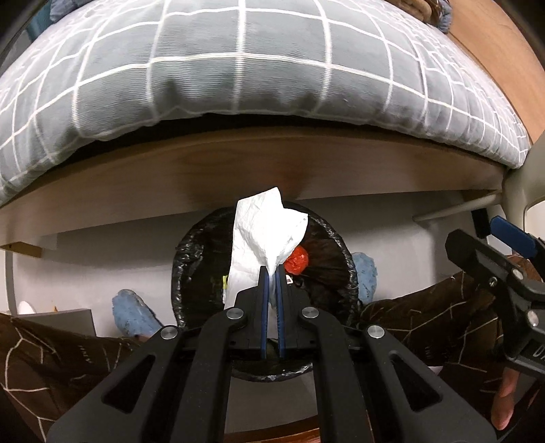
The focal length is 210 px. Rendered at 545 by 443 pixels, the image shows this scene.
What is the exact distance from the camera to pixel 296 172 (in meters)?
0.24

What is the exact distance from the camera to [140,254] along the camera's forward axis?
1.665 feet

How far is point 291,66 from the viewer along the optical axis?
0.09m

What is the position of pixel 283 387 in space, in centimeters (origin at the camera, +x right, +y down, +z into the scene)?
(4.0, 49.2, 48.8)

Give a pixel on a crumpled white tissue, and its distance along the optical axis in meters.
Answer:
(266, 235), 0.127 meters

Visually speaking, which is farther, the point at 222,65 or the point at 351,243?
the point at 351,243

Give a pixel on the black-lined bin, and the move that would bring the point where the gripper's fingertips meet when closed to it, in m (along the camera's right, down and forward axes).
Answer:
(190, 259), offset (-0.116, 0.016, 0.156)

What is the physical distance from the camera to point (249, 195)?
0.938 ft

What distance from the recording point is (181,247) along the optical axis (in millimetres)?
286

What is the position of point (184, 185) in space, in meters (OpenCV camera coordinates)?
(-0.097, -0.043, 0.219)

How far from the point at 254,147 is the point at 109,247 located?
58.8cm

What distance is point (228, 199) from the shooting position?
11.43 inches

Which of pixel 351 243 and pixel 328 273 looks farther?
pixel 351 243

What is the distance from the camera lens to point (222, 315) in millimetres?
72

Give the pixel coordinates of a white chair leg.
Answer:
(517,194)

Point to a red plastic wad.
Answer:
(297, 261)

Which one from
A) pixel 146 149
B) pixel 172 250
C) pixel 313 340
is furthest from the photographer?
pixel 172 250

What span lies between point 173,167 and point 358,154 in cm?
19.2

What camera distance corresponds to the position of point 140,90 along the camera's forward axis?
2.96 inches

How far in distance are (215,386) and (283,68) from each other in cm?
13.3

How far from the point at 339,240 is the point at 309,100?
0.25 m
